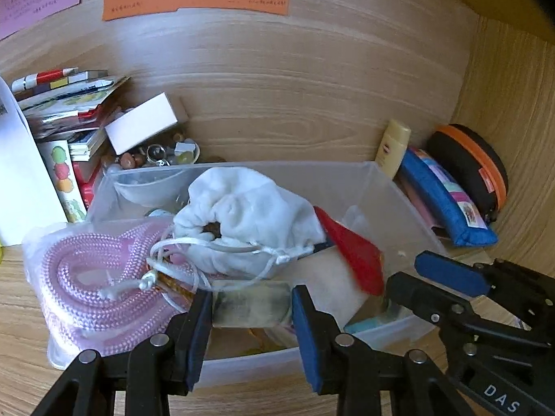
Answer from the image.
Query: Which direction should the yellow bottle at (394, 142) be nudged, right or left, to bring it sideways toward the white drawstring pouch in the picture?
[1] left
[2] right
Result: 1
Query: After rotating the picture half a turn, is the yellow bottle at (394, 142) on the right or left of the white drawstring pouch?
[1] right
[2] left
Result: 2
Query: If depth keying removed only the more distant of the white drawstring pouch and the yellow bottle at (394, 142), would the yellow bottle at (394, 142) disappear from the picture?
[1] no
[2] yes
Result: 2
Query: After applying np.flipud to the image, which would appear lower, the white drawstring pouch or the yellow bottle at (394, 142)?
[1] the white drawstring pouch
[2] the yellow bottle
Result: 2
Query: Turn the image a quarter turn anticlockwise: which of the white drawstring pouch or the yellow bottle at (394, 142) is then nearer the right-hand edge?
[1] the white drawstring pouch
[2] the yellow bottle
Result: 1
